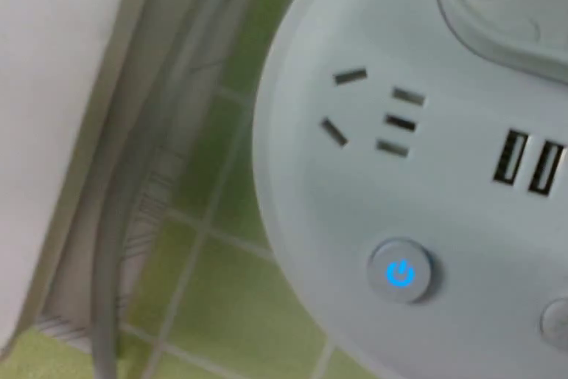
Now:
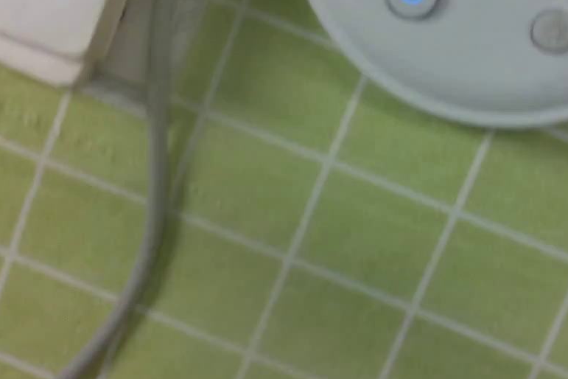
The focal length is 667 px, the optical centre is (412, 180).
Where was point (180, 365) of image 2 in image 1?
out of view
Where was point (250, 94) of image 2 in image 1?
[212, 327]
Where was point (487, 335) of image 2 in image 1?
out of view
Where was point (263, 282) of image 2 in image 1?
out of view
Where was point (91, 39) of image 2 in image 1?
[14, 324]
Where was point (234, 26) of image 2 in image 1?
[195, 251]
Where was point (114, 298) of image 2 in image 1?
out of view
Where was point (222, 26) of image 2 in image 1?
[181, 250]
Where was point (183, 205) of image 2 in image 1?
out of view
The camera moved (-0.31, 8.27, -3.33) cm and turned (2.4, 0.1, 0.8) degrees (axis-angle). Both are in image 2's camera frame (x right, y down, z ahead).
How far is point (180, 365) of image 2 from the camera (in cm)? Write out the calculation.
In image 1: out of view, so can't triangulate
Depth ≈ 24.4 cm
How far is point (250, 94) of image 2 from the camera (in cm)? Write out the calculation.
In image 1: (212, 327)
Lens distortion: small
Without the rotation = (212, 327) rotated by (-2.4, -0.1, -0.8) degrees = (211, 360)
Shift in y = 360 - 94 = 266 px
Pixels from centre = 360 - 180 = 180 px
Depth = (focal length · move down - pixels from centre · move ahead) / shift = (667 · 8.27 - 180 · (-3.33)) / 266 = (5516.09 - (-599.4)) / 266 = 6115.49 / 266 = 23.0 cm
